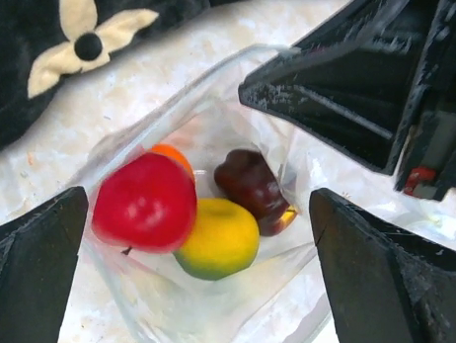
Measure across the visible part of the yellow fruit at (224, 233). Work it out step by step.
True size ≈ 6.8 cm
Edge pixels: (204, 279), (237, 204)
Apparent size = √((237 − 204)² + (279 − 204)²) = 82 px
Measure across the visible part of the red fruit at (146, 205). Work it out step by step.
True size ≈ 6.7 cm
Edge pixels: (137, 248), (157, 154)
Apparent size = √((157 − 137)² + (248 − 154)²) = 96 px
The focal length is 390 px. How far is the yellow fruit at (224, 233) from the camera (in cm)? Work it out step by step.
Distance = focal length × true size ÷ apparent size = 390 × 6.8 ÷ 82 = 32.3 cm
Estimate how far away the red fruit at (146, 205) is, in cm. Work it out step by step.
Distance = focal length × true size ÷ apparent size = 390 × 6.7 ÷ 96 = 27.2 cm
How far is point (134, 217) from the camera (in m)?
0.255
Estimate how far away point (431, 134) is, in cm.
12.5
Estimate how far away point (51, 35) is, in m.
0.358
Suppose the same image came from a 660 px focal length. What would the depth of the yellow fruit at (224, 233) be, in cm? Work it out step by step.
Distance = focal length × true size ÷ apparent size = 660 × 6.8 ÷ 82 = 54.7 cm
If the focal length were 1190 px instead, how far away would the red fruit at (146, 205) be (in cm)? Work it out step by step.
Distance = focal length × true size ÷ apparent size = 1190 × 6.7 ÷ 96 = 83.1 cm
